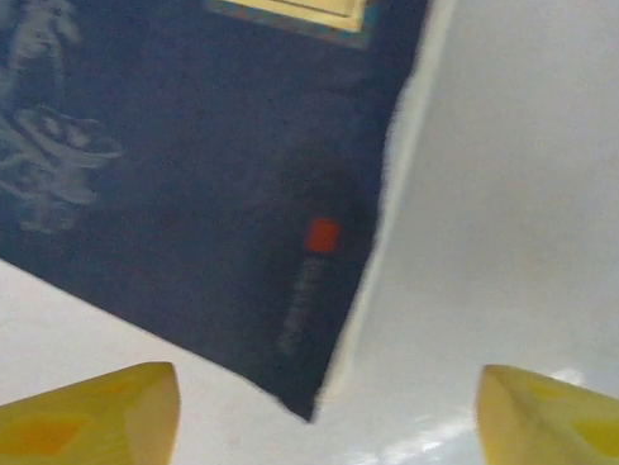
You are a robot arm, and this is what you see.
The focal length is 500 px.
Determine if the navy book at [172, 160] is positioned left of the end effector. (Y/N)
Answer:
Y
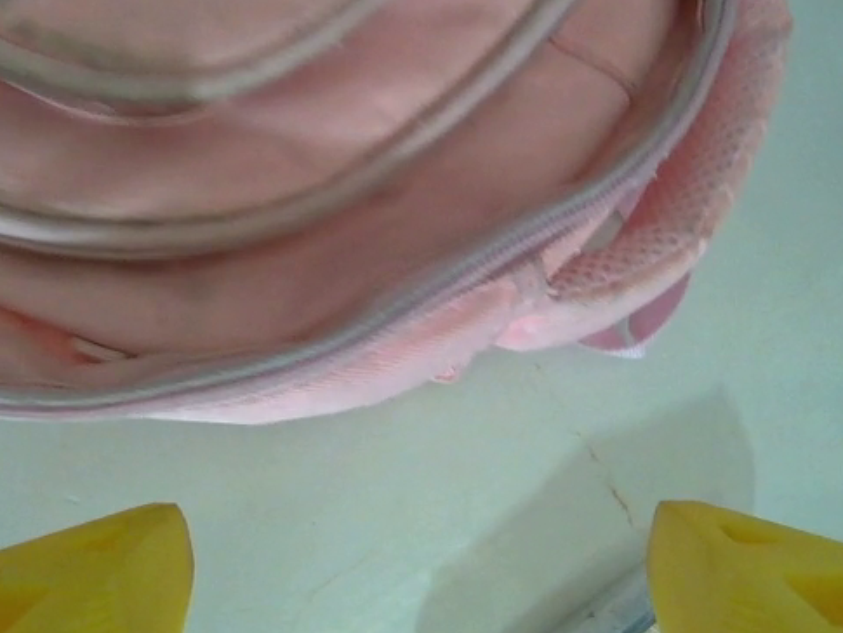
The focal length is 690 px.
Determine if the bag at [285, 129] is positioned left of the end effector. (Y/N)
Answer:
Y
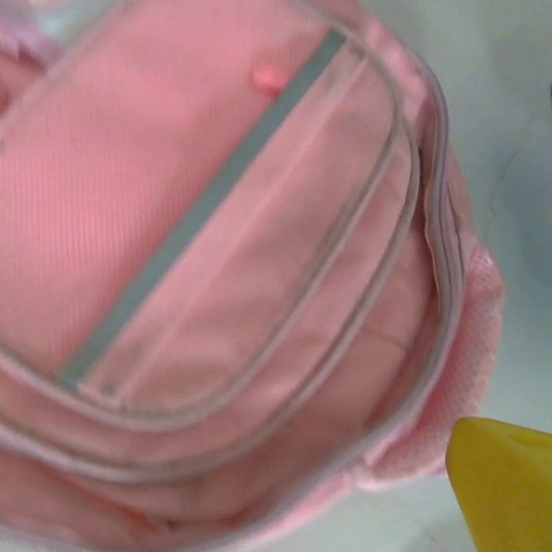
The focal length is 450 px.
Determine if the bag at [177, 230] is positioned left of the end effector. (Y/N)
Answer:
Y
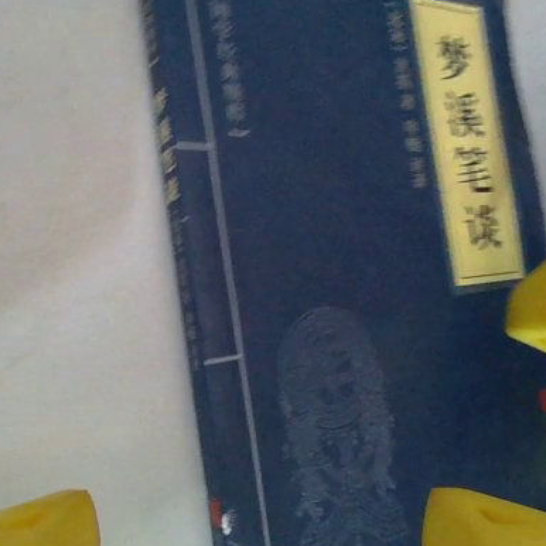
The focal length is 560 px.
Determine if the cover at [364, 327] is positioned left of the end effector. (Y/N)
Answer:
N
